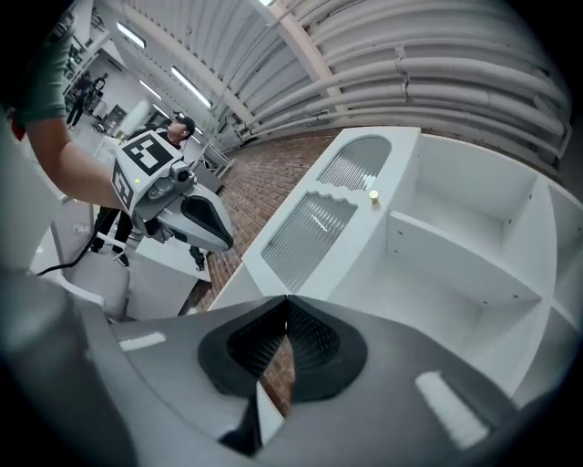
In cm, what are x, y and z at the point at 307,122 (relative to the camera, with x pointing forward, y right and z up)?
(125.3, 18.4, 115.2)

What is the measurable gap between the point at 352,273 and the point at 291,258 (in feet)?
0.723

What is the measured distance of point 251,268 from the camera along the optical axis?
15.65 inches

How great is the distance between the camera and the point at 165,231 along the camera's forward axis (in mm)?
172

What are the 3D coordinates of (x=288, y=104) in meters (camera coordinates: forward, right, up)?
(1.150, -0.020, 1.320)

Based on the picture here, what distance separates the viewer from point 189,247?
45.70 inches

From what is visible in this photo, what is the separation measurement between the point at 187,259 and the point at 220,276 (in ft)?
1.115

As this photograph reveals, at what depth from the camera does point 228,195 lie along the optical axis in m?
1.807

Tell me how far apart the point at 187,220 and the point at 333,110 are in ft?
5.246

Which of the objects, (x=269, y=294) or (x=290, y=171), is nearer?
(x=269, y=294)

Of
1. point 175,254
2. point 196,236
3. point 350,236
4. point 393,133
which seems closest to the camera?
point 196,236

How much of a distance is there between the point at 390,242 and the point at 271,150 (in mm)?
1835

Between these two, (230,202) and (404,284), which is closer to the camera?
(404,284)

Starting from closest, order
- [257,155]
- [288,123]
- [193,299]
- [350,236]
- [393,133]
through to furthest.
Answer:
[350,236] < [393,133] < [193,299] < [288,123] < [257,155]

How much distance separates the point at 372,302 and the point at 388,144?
1.631 ft

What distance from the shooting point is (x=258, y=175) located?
1.531 meters

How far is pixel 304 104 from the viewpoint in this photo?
3.757 ft

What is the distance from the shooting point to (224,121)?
249.7 centimetres

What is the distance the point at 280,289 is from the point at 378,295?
0.320 metres

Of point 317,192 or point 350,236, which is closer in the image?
point 350,236

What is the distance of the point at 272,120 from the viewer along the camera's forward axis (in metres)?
1.538

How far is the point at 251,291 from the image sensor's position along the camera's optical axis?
1.573 ft

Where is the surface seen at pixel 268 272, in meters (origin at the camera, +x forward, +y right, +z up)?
(0.358, -0.059, -0.112)
